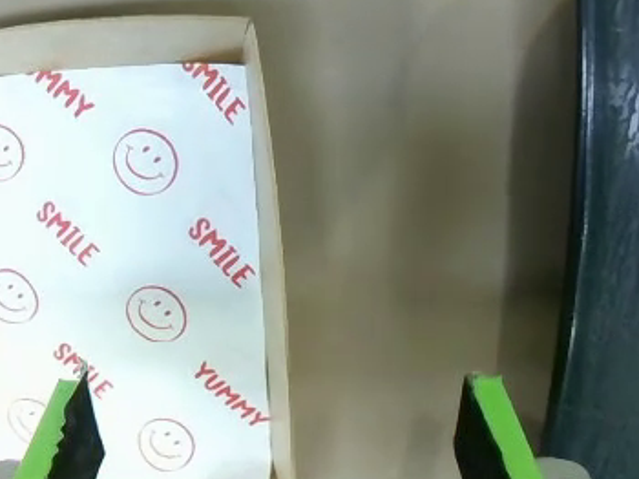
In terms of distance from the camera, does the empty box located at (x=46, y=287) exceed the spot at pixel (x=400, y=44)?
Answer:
Yes.
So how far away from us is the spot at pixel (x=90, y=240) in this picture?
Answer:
Roughly 17.5 cm.
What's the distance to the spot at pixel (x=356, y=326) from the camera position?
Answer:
Roughly 17.9 cm.
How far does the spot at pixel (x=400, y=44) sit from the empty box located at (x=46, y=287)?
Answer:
Roughly 11.9 cm.
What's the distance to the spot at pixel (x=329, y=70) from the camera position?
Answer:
Roughly 15.7 cm.
